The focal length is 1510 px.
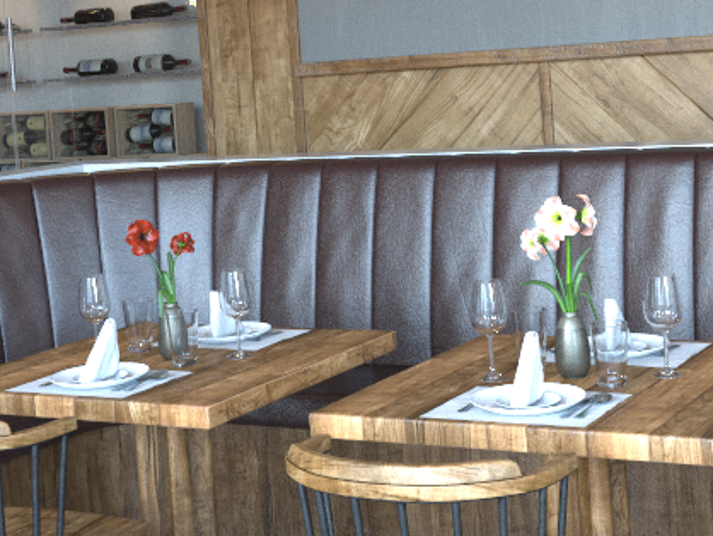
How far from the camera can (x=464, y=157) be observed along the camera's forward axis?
4.81 m

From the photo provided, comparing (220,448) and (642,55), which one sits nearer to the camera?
(220,448)

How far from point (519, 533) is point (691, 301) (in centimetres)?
82

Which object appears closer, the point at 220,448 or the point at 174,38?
the point at 220,448

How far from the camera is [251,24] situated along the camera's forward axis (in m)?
7.67

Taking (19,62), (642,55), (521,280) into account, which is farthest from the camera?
(19,62)

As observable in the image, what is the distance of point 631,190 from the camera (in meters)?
4.49

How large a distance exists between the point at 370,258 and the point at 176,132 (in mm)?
3363

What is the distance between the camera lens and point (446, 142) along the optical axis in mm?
7228

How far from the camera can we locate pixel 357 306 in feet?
16.2

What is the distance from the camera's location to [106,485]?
15.8 feet

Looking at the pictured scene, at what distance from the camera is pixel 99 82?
8.26 metres

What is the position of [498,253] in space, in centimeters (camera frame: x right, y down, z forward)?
(44, -5, 469)

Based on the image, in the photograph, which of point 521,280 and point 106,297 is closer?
point 106,297

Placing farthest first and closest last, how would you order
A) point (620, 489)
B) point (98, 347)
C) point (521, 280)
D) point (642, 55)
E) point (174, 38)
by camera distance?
point (174, 38)
point (642, 55)
point (521, 280)
point (98, 347)
point (620, 489)

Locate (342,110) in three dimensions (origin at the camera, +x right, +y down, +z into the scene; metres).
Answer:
(-0.07, -0.78, 7.49)

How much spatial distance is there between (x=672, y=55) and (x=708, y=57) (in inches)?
6.3

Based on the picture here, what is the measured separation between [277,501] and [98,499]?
0.57 meters

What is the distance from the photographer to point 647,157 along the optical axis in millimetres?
4483

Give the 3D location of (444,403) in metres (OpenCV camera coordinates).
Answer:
(0.18, 0.28, 3.16)

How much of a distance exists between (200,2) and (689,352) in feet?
15.9

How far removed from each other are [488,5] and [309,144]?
121 cm

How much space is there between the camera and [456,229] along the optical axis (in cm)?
477
